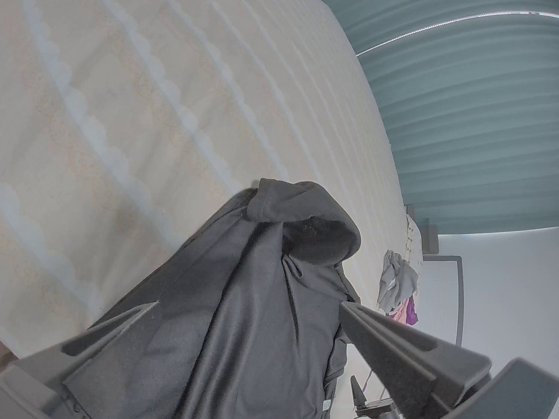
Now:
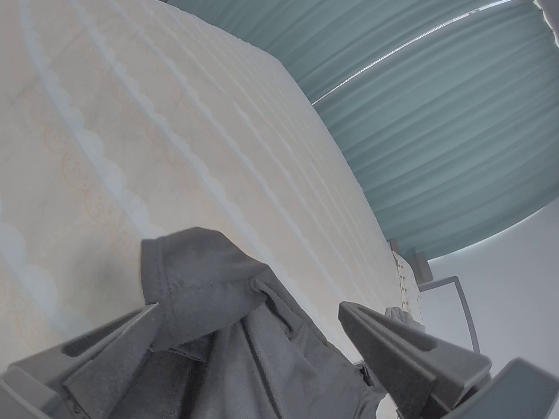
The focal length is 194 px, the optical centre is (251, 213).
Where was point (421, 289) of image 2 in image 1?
[425, 257]
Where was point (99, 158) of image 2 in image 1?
[217, 59]
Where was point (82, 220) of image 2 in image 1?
[212, 89]
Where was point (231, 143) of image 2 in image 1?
[288, 71]
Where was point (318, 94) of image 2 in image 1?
[364, 46]
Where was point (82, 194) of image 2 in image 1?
[211, 76]
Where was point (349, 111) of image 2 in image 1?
[391, 69]
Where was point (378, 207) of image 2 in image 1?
[402, 170]
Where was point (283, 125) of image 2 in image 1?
[326, 67]
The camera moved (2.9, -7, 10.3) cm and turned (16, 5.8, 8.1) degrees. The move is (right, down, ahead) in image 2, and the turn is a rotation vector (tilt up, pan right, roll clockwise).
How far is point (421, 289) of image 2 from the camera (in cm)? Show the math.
In image 1: (425, 257)
Lens distortion: too large to triangulate
Depth: about 119.7 cm
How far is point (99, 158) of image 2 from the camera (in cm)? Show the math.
In image 1: (217, 59)
Lens distortion: too large to triangulate
Depth: about 11.2 cm
